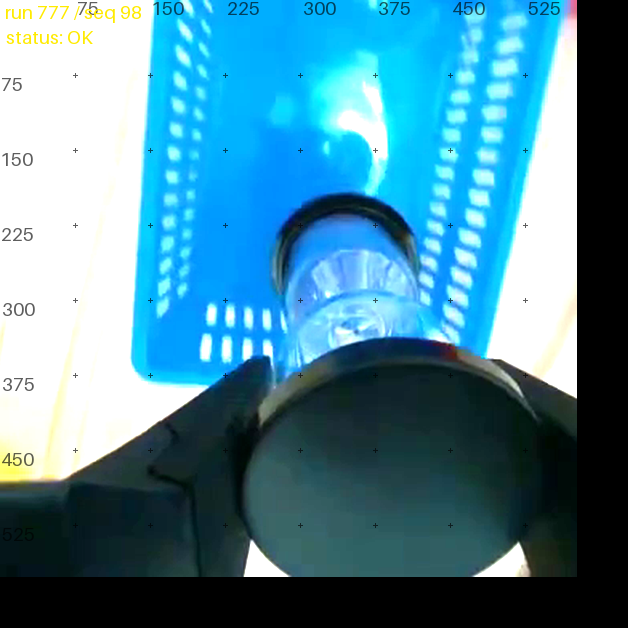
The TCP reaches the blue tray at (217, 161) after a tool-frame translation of 0.051m to the left, 0.033m up and 0.102m forward.
